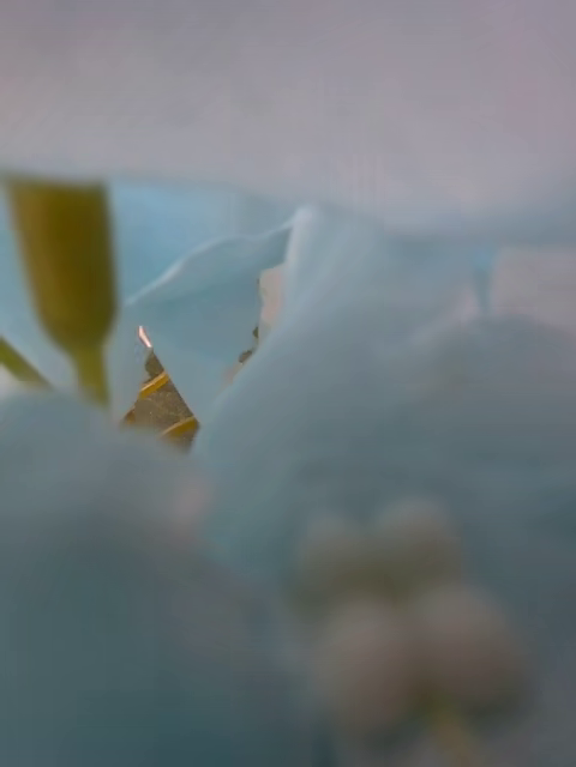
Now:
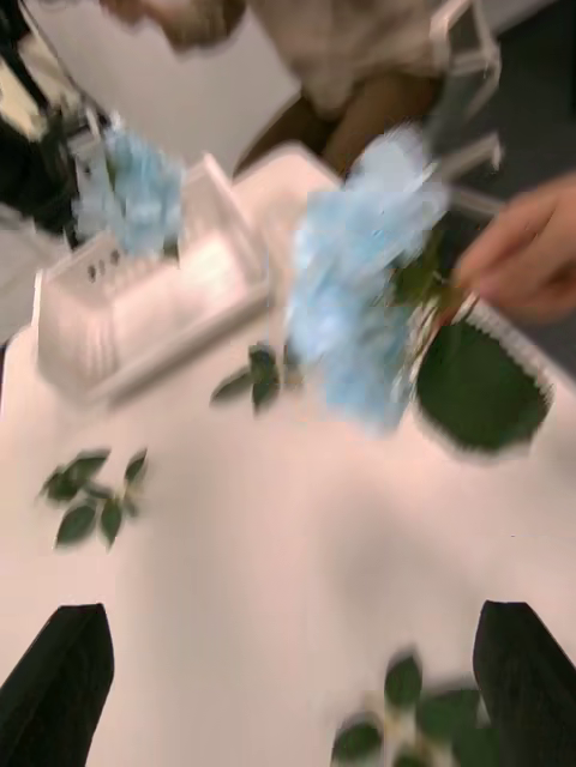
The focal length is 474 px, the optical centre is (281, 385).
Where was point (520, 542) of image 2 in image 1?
out of view
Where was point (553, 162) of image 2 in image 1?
out of view
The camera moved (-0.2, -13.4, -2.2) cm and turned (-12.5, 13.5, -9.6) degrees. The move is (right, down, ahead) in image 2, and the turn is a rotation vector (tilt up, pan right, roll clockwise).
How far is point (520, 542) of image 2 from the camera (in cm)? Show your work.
In image 1: out of view, so can't triangulate
Depth: about 38.5 cm
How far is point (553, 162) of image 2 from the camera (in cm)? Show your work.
In image 1: out of view, so can't triangulate
Depth: about 156.0 cm
